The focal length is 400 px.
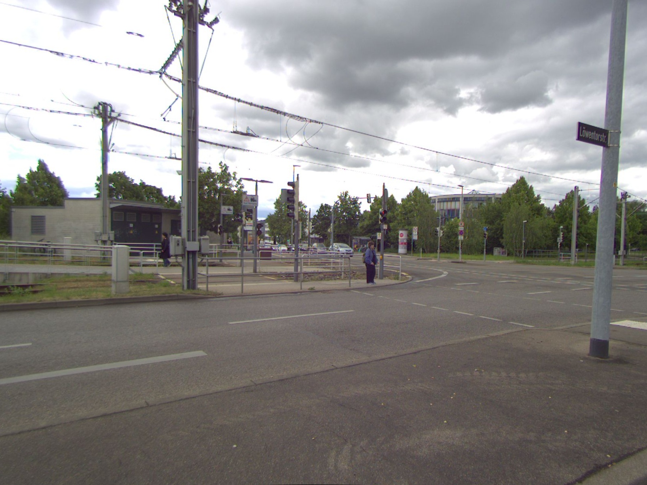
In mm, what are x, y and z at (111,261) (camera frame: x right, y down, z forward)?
(-5420, 464, 10076)

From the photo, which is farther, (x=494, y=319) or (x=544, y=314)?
(x=544, y=314)

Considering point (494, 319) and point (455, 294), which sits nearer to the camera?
point (494, 319)

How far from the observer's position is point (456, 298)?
1110 centimetres

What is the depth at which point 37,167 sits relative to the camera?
4090 centimetres

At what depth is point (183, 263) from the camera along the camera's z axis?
1103 centimetres

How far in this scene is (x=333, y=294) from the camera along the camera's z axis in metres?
11.1

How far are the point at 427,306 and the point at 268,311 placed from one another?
3724 millimetres

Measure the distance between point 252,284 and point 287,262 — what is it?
416 inches

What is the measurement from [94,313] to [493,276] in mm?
16495

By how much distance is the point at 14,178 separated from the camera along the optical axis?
39510mm

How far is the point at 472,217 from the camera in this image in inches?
2197

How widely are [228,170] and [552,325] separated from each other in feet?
97.1

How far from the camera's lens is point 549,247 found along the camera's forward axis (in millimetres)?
78108

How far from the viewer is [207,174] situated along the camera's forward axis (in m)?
31.2

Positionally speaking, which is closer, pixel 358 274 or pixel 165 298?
pixel 165 298

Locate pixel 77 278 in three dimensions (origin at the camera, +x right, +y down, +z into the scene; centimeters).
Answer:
(-828, 117, 1323)

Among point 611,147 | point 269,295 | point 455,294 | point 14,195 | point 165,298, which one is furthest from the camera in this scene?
point 14,195

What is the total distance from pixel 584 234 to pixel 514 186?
45.8 ft

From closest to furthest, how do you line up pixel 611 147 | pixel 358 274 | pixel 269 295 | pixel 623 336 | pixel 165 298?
pixel 611 147
pixel 623 336
pixel 165 298
pixel 269 295
pixel 358 274

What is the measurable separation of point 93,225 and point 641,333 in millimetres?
28961

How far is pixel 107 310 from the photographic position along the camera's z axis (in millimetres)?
7954

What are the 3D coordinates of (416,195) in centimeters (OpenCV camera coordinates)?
(1455, -701, 6247)
